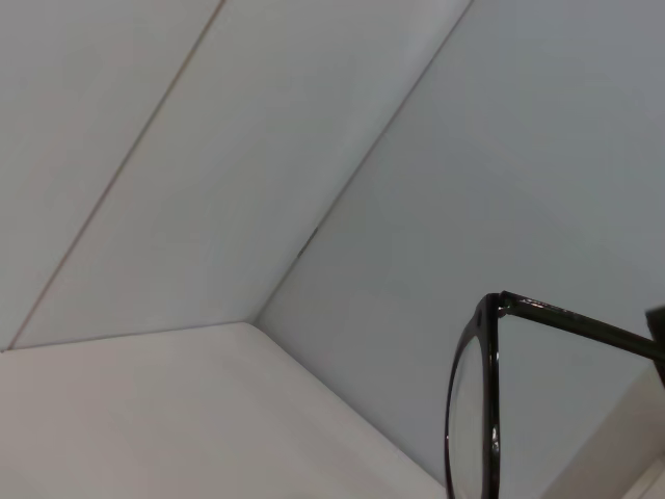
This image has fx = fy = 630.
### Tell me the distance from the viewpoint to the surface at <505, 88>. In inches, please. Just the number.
26.9

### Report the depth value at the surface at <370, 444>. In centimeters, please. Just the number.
68.7

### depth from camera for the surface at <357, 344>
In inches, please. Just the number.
29.1

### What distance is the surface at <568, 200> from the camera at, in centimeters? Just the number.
66.3

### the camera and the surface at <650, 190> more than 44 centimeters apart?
yes

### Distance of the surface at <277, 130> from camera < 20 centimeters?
no

